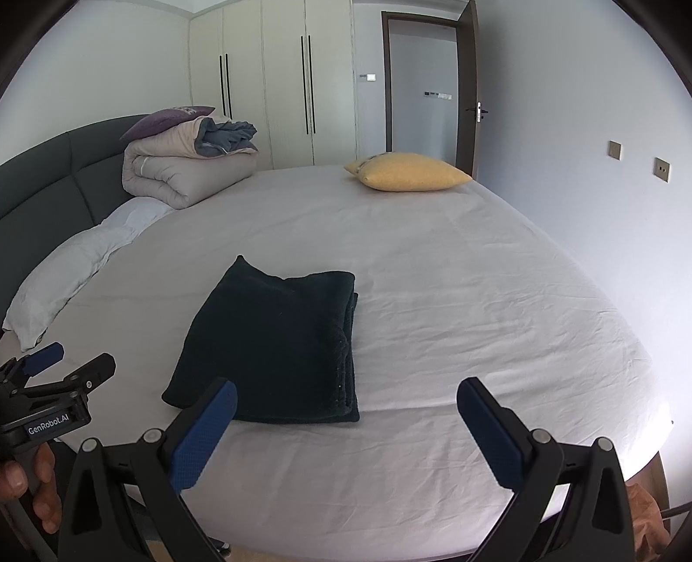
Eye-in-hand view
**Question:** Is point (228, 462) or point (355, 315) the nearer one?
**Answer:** point (228, 462)

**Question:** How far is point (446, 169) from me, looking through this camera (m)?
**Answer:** 0.895

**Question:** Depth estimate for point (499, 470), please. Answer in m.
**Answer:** 0.064

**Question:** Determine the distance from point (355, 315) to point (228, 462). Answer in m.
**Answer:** 0.261

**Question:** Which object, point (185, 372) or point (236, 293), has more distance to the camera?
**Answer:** point (236, 293)

